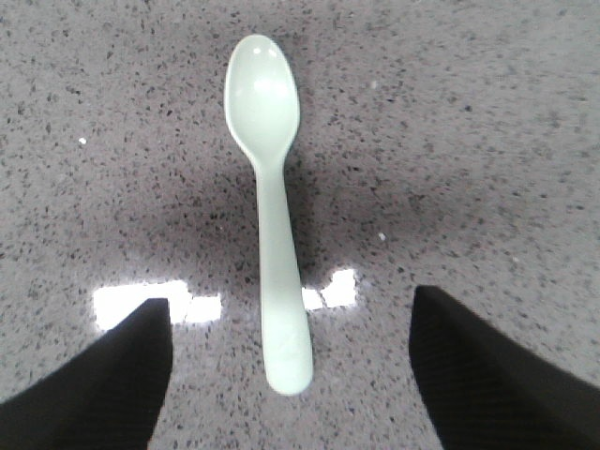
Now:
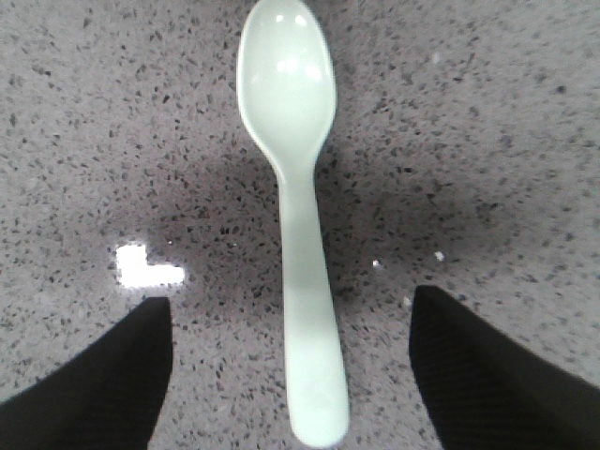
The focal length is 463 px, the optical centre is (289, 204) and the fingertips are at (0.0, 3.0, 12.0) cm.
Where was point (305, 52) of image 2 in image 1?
[275, 76]
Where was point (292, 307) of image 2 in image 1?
[266, 276]
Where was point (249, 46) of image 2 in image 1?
[234, 72]
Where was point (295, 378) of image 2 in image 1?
[269, 335]
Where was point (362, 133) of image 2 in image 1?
[320, 140]
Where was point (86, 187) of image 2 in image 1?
[104, 181]
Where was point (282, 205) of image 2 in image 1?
[258, 194]
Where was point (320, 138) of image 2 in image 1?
[287, 142]
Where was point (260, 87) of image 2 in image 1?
[242, 103]
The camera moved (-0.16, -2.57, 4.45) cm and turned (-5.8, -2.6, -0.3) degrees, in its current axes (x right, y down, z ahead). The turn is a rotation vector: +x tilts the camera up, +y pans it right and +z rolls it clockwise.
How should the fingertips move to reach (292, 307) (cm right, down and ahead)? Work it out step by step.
Match in image 1: (266, 276)
Lens distortion: small
Without the rotation = (266, 276) rotated by (5.8, 2.6, 0.3) degrees = (287, 228)
Shift in y = 228 − 307 = -79 px
Pixels from centre = 228 − 204 = 24 px
Depth = (focal length × move down − pixels from centre × move ahead) / shift = (463 × (-2.57) − 24 × 4.45) / (-79) = (-1189.91 − 106.8) / (-79) = -1296.71 / (-79) = 16.4 cm
Right of the camera = (x − centre x) × depth / focal length = (292 − 289) × 16.4 / 463 = 0.1 cm
Down from the camera = (y − centre y) × depth / focal length = (307 − 204) × 16.4 / 463 = 3.6 cm
From the fingertips = (right, down, depth) − fingertips = (0.1, 3.6, 16.4) − (0.0, 3.0, 12.0) = (0.1, 0.6, 4.4) cm
Would closing now pinch that exact spot? no
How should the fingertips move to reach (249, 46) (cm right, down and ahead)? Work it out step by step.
Match in image 1: (234, 72)
Lens distortion: small
Without the rotation = (234, 72) rotated by (5.8, 2.6, 0.3) degrees = (255, 20)
Shift in y = 20 − 46 = -26 px
Pixels from centre = 20 − 204 = -184 px
Depth = (focal length × move down − pixels from centre × move ahead) / shift = (463 × (-2.57) − (-184) × 4.45) / (-26) = (-1189.91 − (-818.8)) / (-26) = -371.11 / (-26) = 14.3 cm
Right of the camera = (x − centre x) × depth / focal length = (249 − 289) × 14.3 / 463 = -1.2 cm
Down from the camera = (y − centre y) × depth / focal length = (46 − 204) × 14.3 / 463 = -4.9 cm
From the fingertips = (right, down, depth) − fingertips = (-1.2, -4.9, 14.3) − (0.0, 3.0, 12.0) = (-1.2, -7.9, 2.3) cm
Would closing now pinch that exact spot? no
